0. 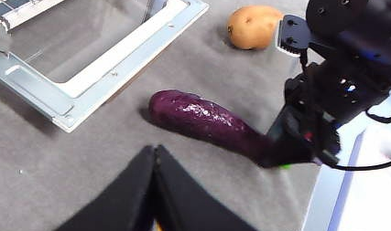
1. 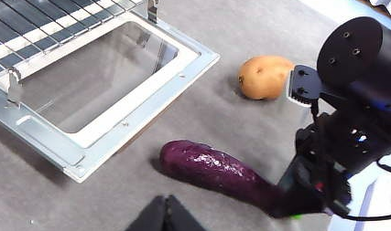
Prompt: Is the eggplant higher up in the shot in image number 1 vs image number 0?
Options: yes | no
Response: no

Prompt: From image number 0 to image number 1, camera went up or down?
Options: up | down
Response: up

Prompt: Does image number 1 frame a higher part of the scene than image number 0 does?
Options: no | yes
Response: yes

